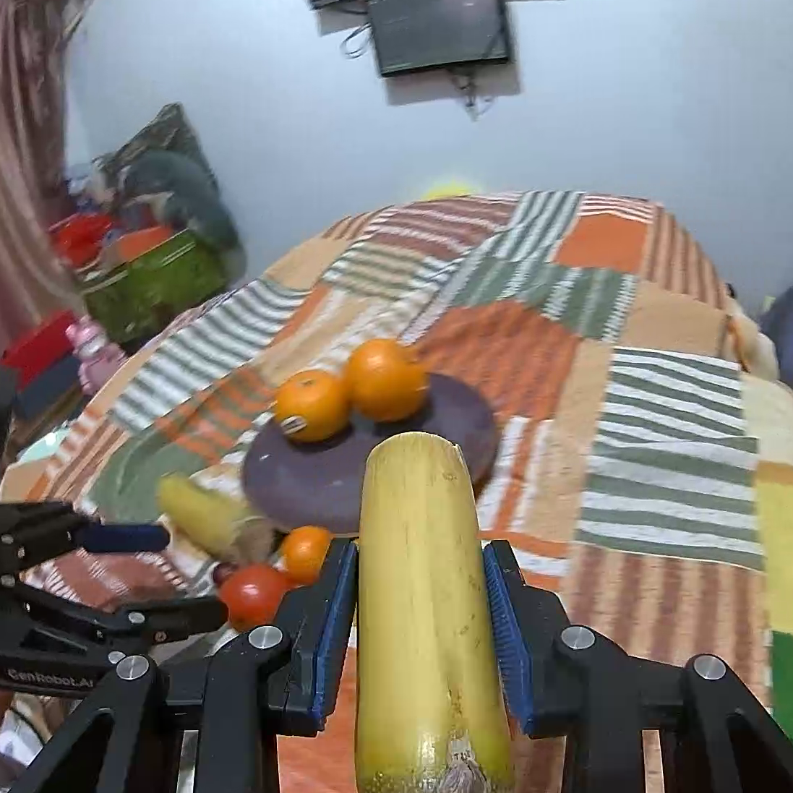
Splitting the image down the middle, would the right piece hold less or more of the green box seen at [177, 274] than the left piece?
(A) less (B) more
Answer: A
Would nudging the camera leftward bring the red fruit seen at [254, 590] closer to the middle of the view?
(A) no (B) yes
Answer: B
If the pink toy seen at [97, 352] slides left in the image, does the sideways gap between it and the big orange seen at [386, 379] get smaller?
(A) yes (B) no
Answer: B
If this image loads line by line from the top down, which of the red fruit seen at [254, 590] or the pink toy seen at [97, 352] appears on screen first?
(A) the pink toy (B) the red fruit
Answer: A
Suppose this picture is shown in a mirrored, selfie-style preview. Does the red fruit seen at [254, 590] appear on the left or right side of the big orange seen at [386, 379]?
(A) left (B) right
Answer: B
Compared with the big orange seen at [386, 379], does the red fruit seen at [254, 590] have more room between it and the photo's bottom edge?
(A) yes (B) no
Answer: B
